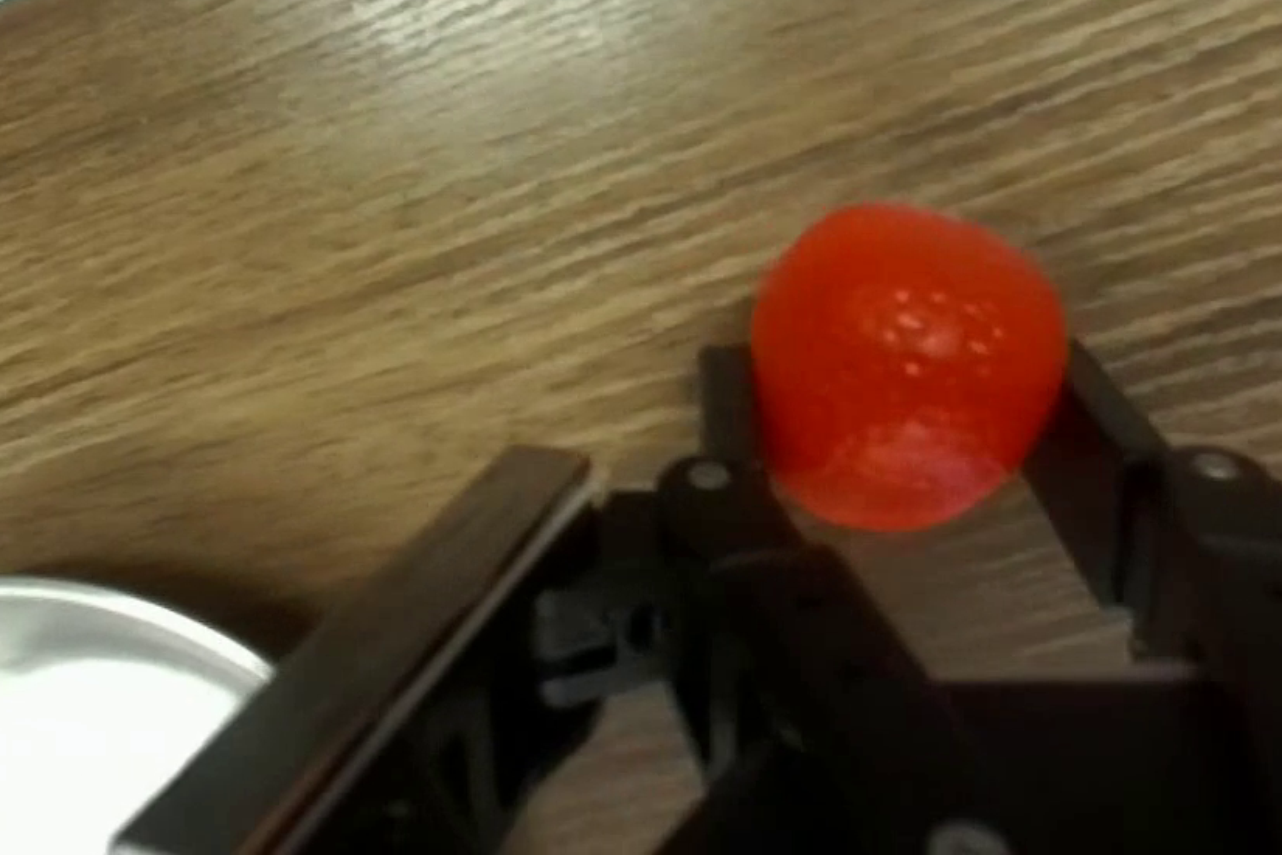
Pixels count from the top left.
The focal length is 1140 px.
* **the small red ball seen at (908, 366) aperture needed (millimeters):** 42
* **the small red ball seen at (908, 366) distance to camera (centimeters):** 14
